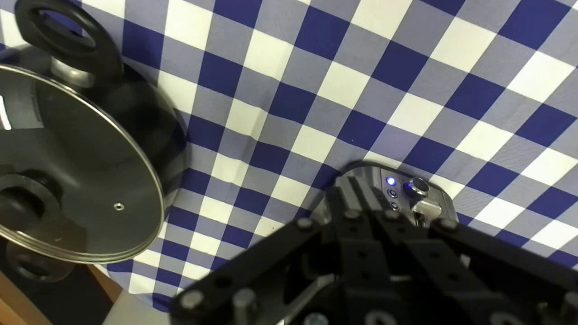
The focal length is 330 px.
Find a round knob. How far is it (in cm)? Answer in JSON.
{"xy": [416, 188], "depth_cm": 37.5}
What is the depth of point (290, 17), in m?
0.343
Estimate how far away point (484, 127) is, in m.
0.384
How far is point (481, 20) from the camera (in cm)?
32.6
